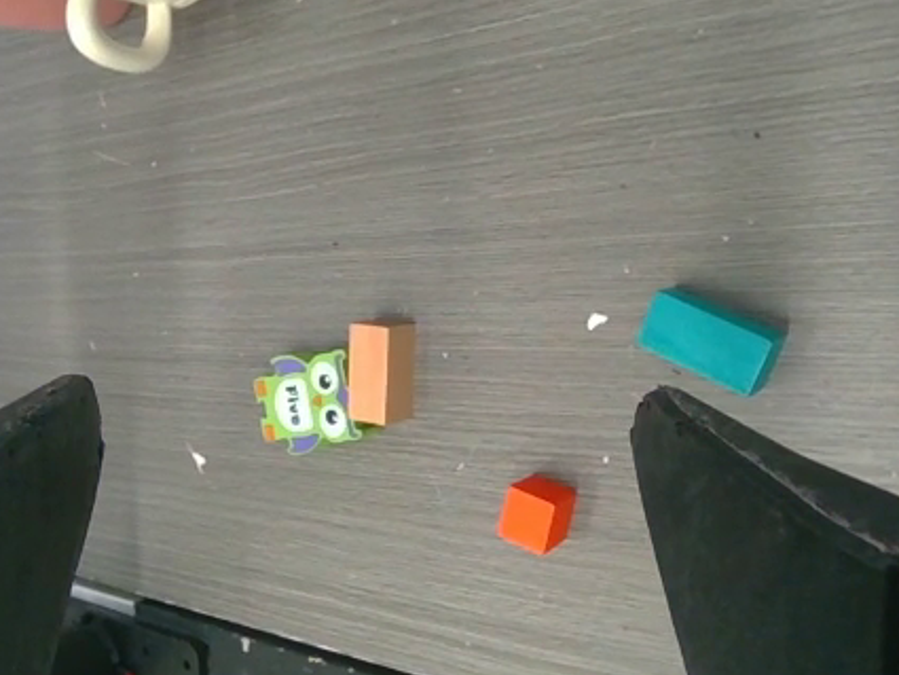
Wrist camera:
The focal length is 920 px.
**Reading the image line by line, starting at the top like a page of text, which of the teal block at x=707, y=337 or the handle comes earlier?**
The handle.

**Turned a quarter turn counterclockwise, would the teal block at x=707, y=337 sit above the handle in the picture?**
Yes.

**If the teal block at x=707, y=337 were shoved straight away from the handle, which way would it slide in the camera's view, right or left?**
Right.

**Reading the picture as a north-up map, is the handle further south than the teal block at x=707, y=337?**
No.

